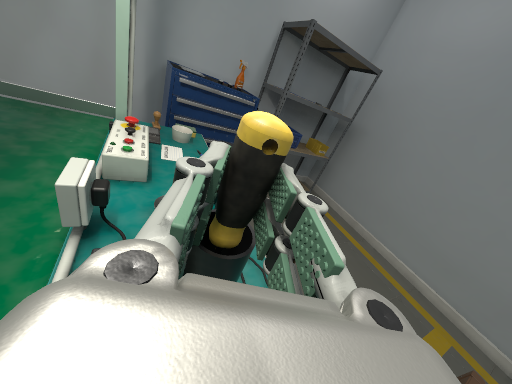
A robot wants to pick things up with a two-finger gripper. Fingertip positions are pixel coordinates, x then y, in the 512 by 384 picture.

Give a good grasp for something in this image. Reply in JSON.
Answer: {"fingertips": [[53, 186], [117, 183]]}

